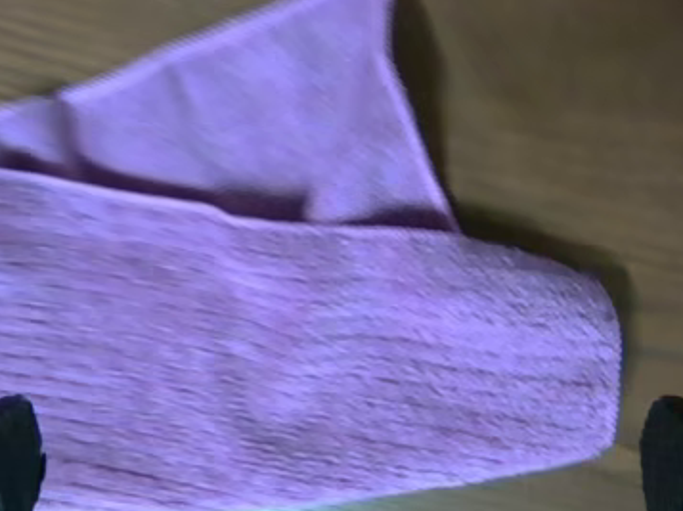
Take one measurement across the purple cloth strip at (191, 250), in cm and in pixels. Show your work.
Actual size: about 17.9 cm
Opposite edges: (164, 49), (228, 510)
Apparent size = sqrt((228 - 164)^2 + (510 - 49)^2) = 465 px
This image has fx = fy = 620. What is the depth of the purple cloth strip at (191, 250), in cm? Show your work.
Distance from the camera = focal length * actual size / apparent size = 620 * 17.9 / 465 = 23.9 cm
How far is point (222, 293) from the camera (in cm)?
23.4
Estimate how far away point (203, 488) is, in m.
0.237
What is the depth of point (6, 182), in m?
0.234
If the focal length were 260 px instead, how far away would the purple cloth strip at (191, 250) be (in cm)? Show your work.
Distance from the camera = focal length * actual size / apparent size = 260 * 17.9 / 465 = 10.0 cm
